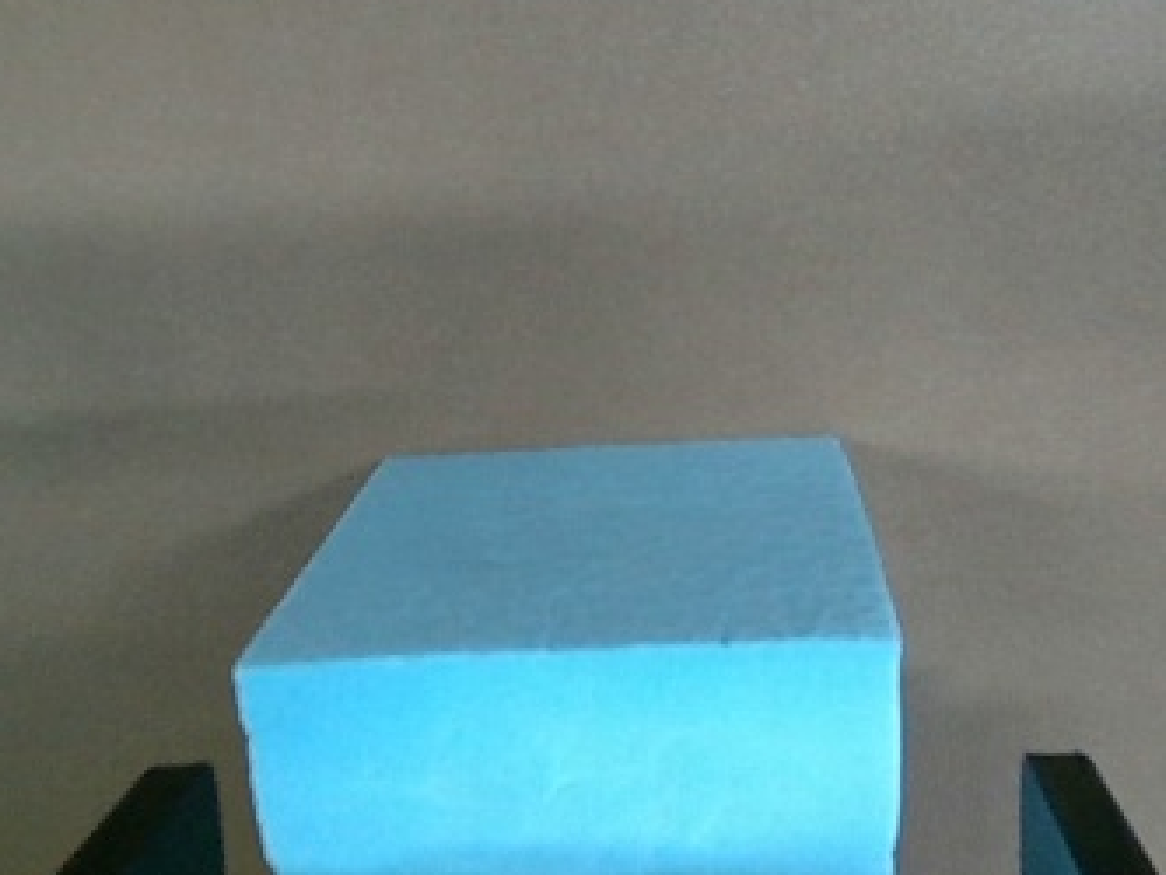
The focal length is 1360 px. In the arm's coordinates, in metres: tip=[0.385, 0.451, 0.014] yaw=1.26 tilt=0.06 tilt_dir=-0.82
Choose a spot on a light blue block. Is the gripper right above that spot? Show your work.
Light blue block: at (583, 792)
Spot straight below the gripper: (622, 782)
Gap right in the image ~ 0.002 m
Gap up in the image ~ 0.025 m
Image right, in the arm's axes = (cos(yaw), sin(yaw)) = (cos(1.26), sin(1.26)) = (0.306, 0.952)
Image up, in the arm's axes = (-sin(yaw), cos(yaw)) = (-0.952, 0.306)
Move = gap right * image right + gap up * image up = 0.002 * (0.306, 0.952) + 0.025 * (-0.952, 0.306) = (-0.023, 0.010) m
New position = tip + move = (0.385, 0.451) + (-0.023, 0.010) = (0.362, 0.461) m
Length of the move = sqrt((-0.023)**2 + 0.010**2) = 0.025 m
Lined up (within 0.02 m)? 0.025 >= 0.02, so no
